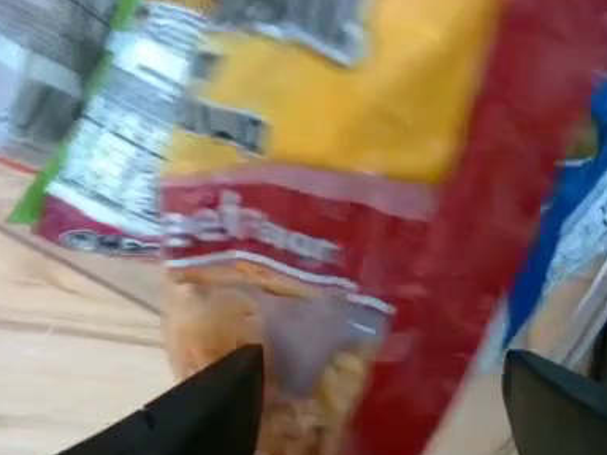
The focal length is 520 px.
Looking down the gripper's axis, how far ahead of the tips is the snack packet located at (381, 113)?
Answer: 0.023 m.
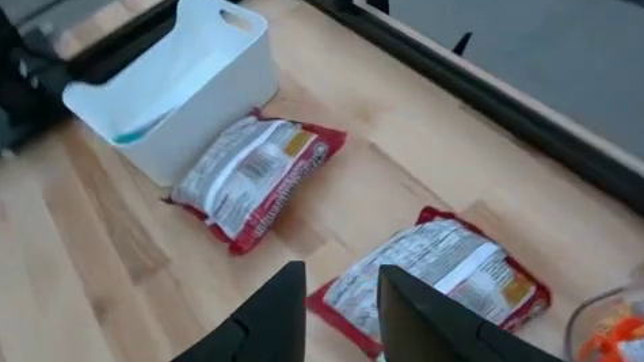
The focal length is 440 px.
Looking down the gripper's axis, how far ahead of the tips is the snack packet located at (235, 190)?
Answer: 0.274 m.
